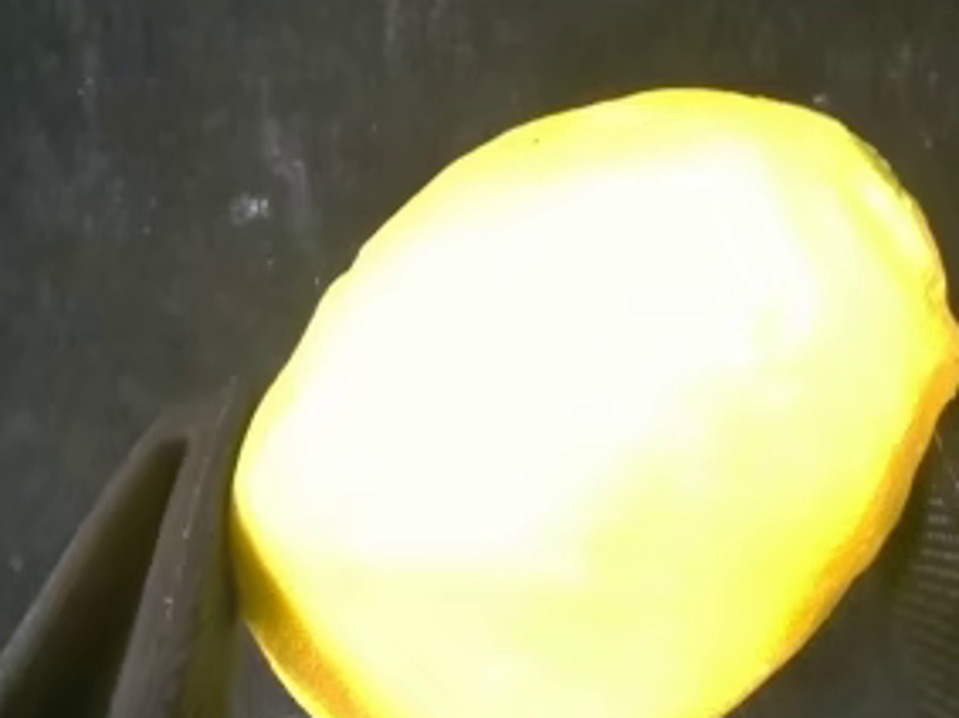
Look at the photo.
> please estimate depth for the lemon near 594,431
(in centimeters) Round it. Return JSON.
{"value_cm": 9}
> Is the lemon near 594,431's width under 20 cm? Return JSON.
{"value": true}
